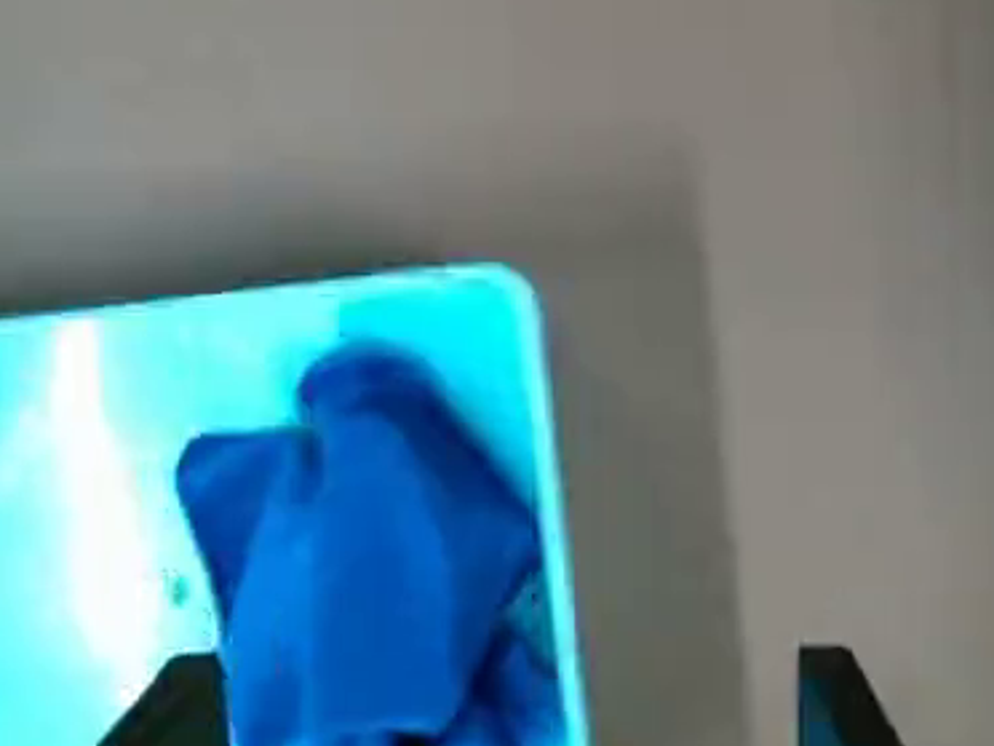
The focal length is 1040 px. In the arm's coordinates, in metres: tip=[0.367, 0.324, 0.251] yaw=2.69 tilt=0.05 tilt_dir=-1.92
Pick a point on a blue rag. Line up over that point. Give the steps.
Blue rag: at (370, 549)
Where the gripper would land: (553, 447)
Gap right in the picture: about -0.065 m
Gap up in the picture: about -0.044 m
Picture right, in the arm's axes = (cos(yaw), sin(yaw)) = (cos(2.69), sin(2.69)) = (-0.900, 0.436)
Picture up, in the arm's axes = (-sin(yaw), cos(yaw)) = (-0.436, -0.900)
Move = gap right * picture right + gap up * picture up = -0.065 * (-0.900, 0.436) + (-0.044) * (-0.436, -0.900) = (0.078, 0.011) m
Target = tip + move = (0.367, 0.324) + (0.078, 0.011) = (0.445, 0.335) m
Length of the move = sqrt(0.078^2 + 0.011^2) = 0.079 m
Lined up before the move (within 0.02 m)? 0.079 >= 0.02, so no
